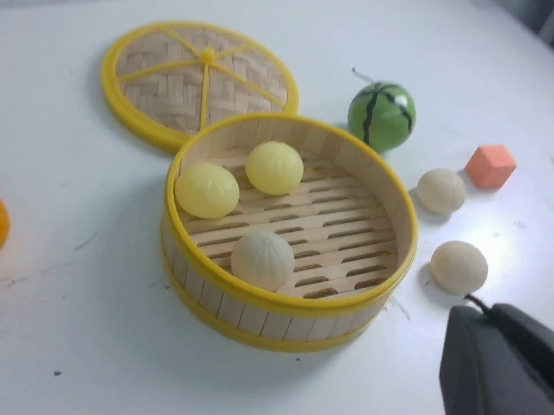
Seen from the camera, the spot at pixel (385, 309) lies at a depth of 46.5 cm.
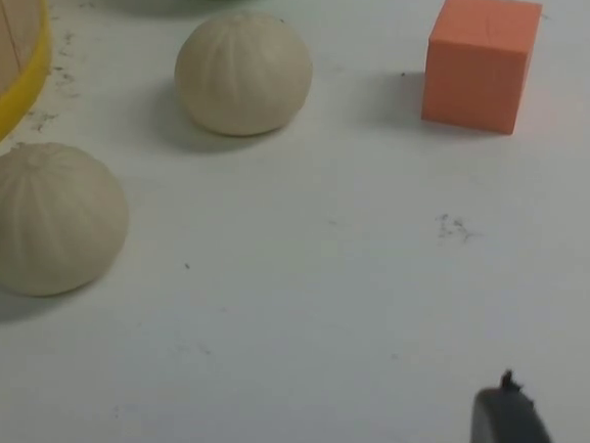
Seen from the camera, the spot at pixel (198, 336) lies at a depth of 28.0 cm.
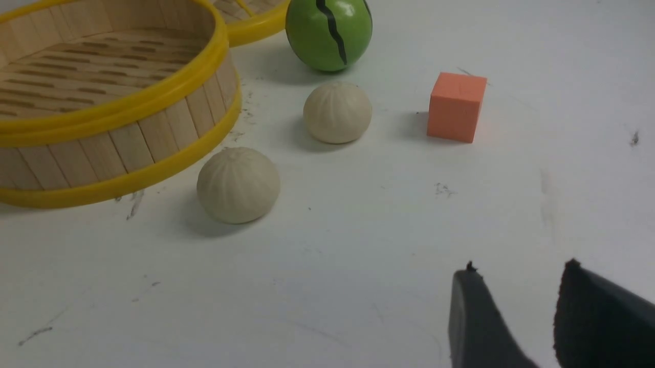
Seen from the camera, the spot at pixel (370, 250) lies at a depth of 27.5 cm.
